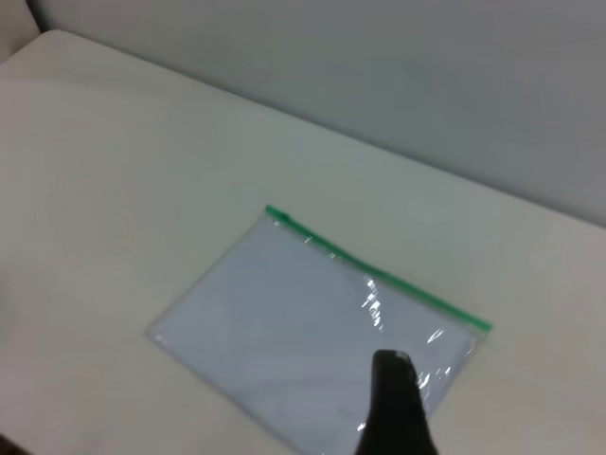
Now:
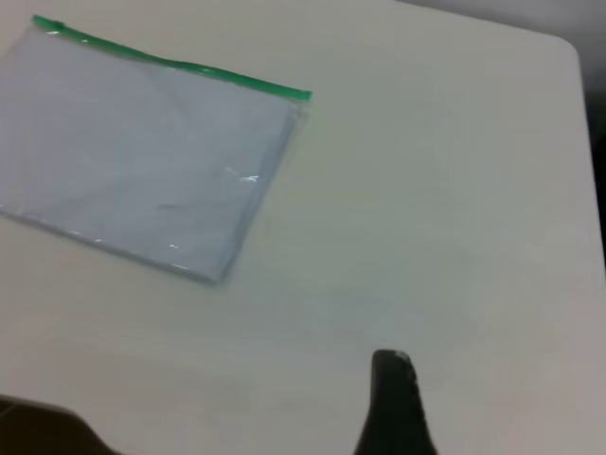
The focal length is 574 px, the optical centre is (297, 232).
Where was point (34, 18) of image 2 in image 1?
[267, 208]
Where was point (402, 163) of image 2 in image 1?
[575, 424]
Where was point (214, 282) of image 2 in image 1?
out of view
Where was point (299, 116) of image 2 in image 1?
[477, 343]
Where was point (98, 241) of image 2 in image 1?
[274, 436]
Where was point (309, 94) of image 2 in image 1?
[490, 327]
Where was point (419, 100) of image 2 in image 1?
out of view
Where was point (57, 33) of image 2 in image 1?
[280, 224]
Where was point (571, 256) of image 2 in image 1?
out of view
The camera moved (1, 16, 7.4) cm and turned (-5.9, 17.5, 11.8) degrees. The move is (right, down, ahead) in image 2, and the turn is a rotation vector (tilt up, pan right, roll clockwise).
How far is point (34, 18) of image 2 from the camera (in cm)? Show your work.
Match in image 1: (267, 208)
Lens distortion: small
Without the rotation = (267, 208) rotated by (5.9, -17.5, -11.8) degrees = (71, 171)
Disparity in y = 171 - 18 = 153 px
Pixels from centre = 171 - 232 = -61 px
Depth = (focal length · move down - pixels from centre · move ahead) / disparity = (574 · 16 - (-61) · 7.4) / 153 = (9184 - (-451.4)) / 153 = 9635.4 / 153 = 63.0 cm
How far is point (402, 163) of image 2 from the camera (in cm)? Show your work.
Match in image 1: (575, 424)
Lens distortion: small
Without the rotation = (575, 424) rotated by (5.9, -17.5, -11.8) degrees = (401, 309)
Disparity in y = 309 - 163 = 146 px
Pixels from centre = 309 - 232 = 77 px
Depth = (focal length · move down - pixels from centre · move ahead) / disparity = (574 · 16 - 77 · 7.4) / 146 = (9184 - 569.8) / 146 = 8614.2 / 146 = 59.0 cm
